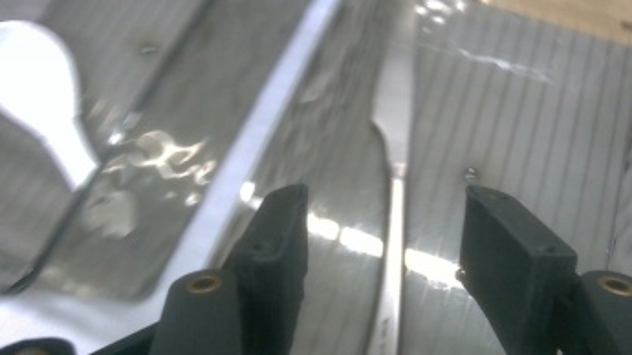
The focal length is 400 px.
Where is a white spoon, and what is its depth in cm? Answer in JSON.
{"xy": [22, 72], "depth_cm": 20.8}
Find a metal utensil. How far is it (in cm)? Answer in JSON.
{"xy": [391, 118], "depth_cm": 21.8}
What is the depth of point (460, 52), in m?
0.231
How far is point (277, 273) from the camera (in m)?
0.070
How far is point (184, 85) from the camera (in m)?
0.154
